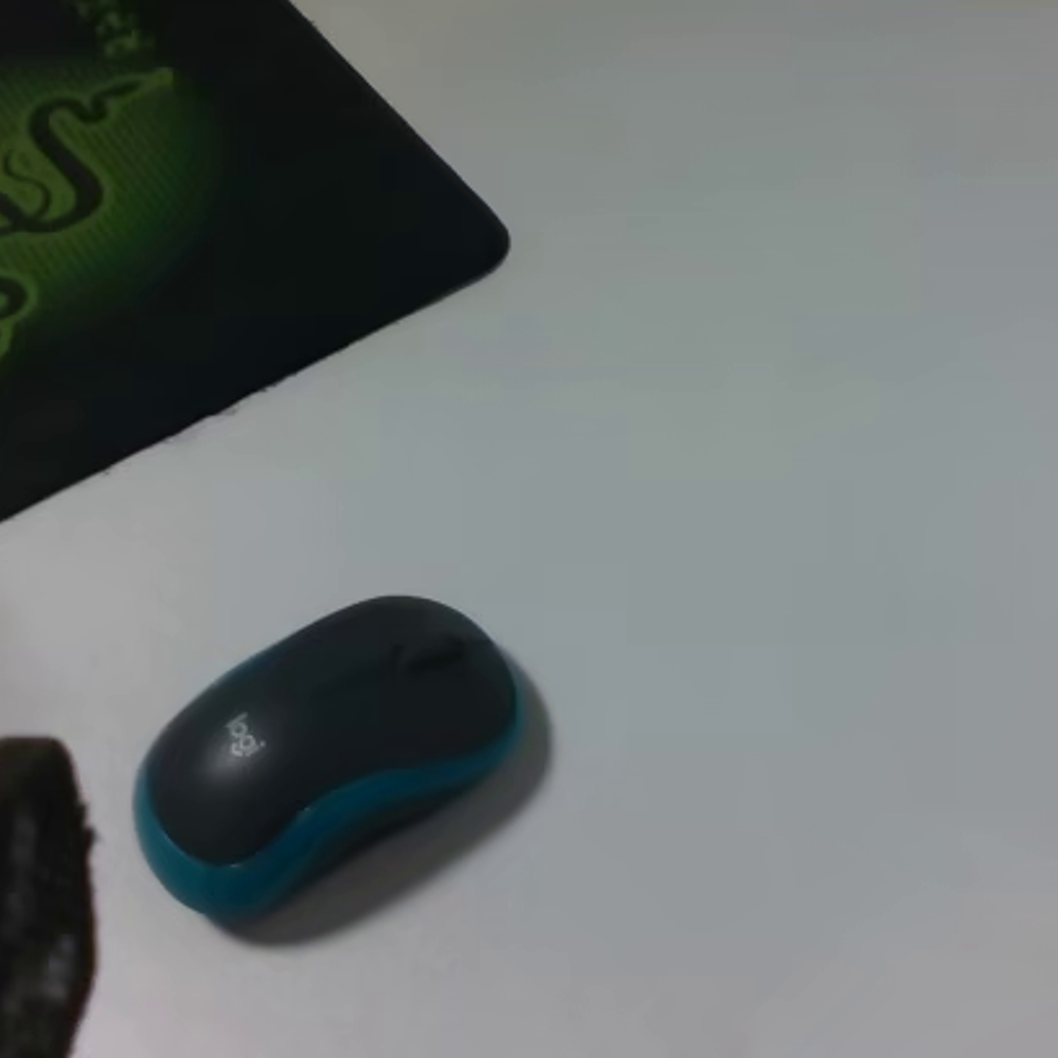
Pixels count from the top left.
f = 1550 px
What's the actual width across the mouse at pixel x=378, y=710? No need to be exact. 6 centimetres.
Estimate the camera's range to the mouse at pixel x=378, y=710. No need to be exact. 38 centimetres.
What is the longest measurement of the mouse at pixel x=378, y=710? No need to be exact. 10 centimetres.
